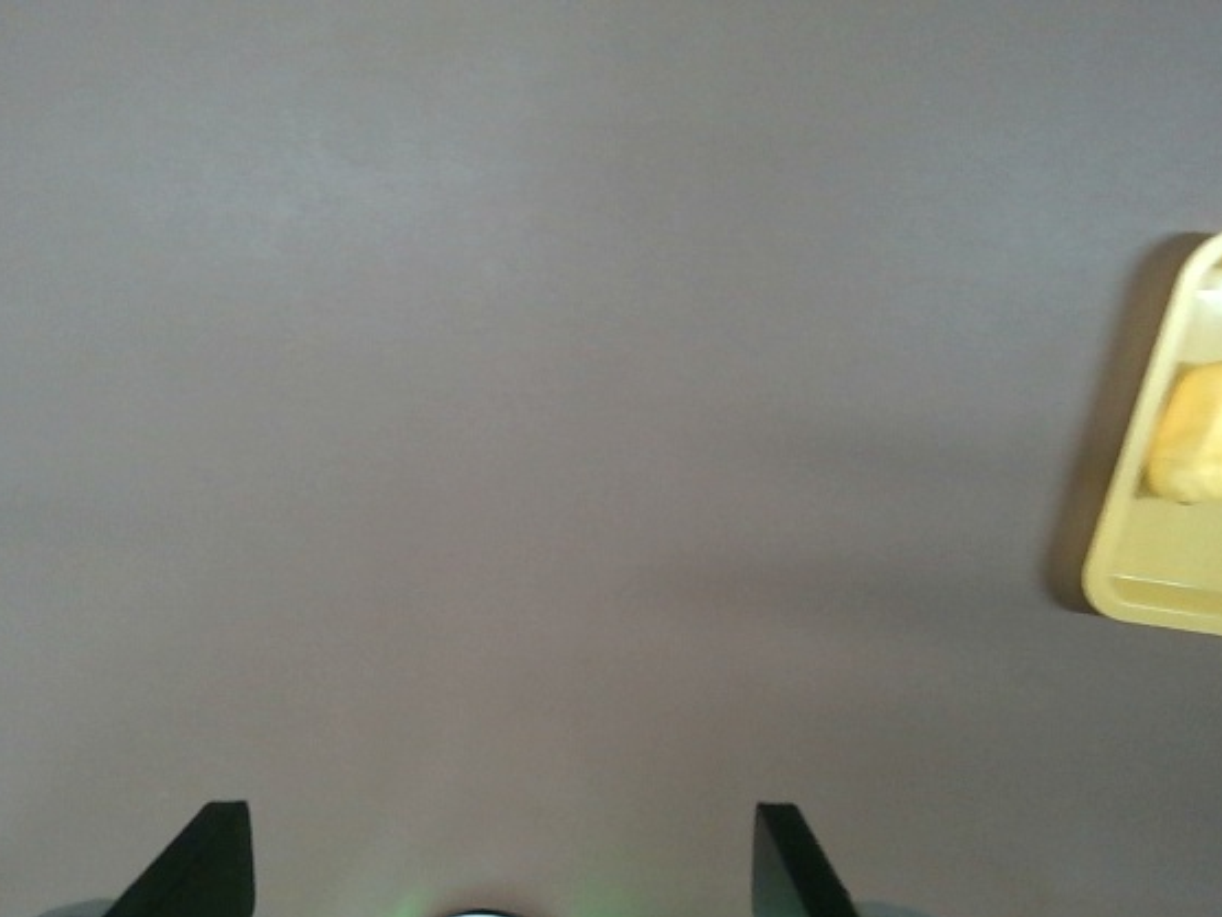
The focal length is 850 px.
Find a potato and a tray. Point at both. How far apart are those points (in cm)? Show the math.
Potato: at (1205, 432), depth: about 55.4 cm
Tray: at (1165, 601), depth: about 60.0 cm
Gap in the image plane: about 11.5 cm
Depth gap = 60.0 - 55.4 = 4.6 cm
Straight-line distance = sqrt(gap in the image plane^2 + depth gap^2) = sqrt(11.5^2 + 4.6^2) = 12.4 cm
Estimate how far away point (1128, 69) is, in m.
0.520
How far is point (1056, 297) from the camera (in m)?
0.560
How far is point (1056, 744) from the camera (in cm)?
64.6
